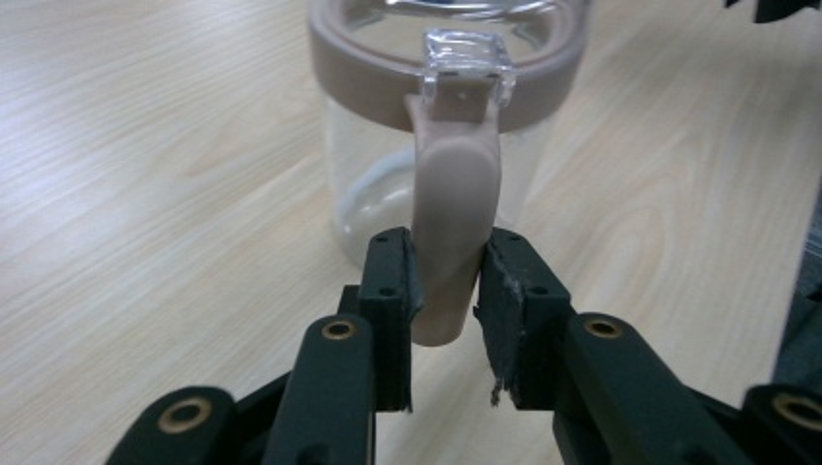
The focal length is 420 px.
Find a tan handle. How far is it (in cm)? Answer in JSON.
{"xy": [458, 177], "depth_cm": 8.1}
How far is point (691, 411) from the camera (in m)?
0.049
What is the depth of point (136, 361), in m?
0.142
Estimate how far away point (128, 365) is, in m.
0.141
